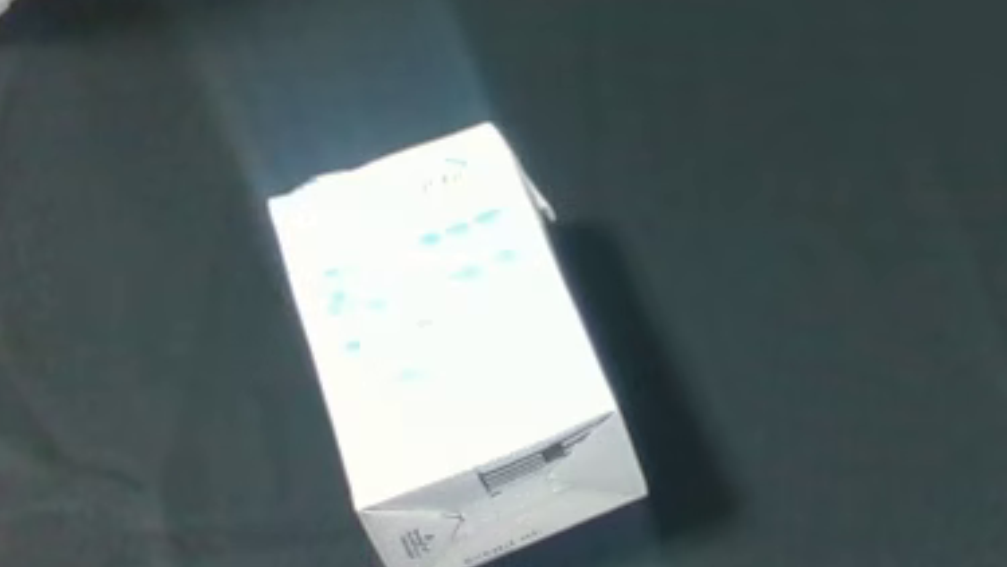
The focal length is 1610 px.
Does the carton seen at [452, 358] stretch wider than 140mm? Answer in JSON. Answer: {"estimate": false}
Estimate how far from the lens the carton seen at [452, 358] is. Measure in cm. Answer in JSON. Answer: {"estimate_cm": 38.1}
